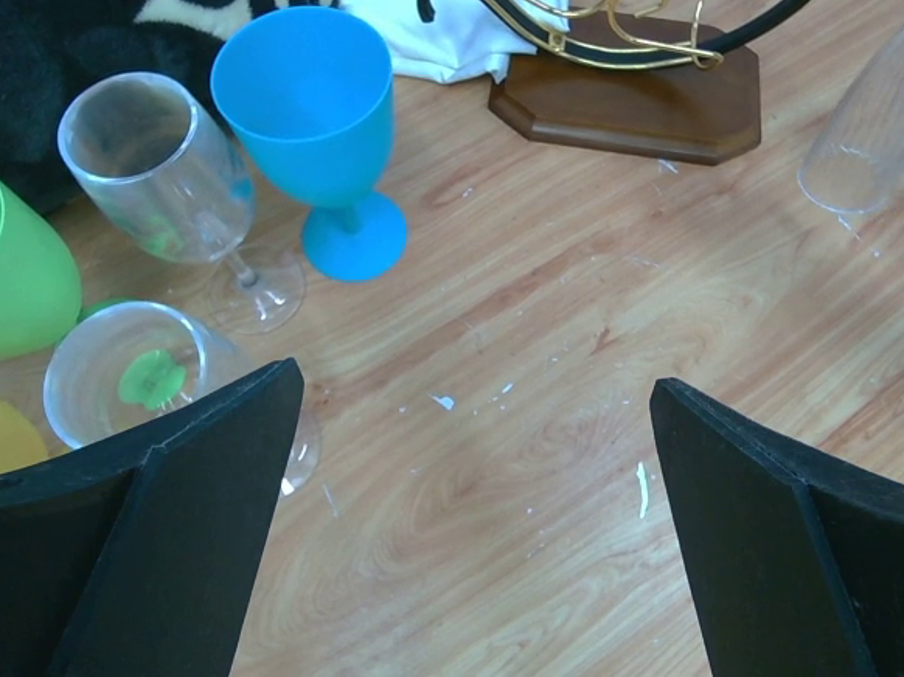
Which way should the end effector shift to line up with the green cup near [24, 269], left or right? left
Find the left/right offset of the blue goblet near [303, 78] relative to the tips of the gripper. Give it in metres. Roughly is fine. 0.10 m to the left
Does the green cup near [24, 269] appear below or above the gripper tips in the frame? above
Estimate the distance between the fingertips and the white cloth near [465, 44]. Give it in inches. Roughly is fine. 16 in
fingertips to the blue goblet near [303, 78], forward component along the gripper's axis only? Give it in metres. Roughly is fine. 0.23 m
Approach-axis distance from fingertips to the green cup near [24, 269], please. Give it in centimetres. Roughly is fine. 10 cm
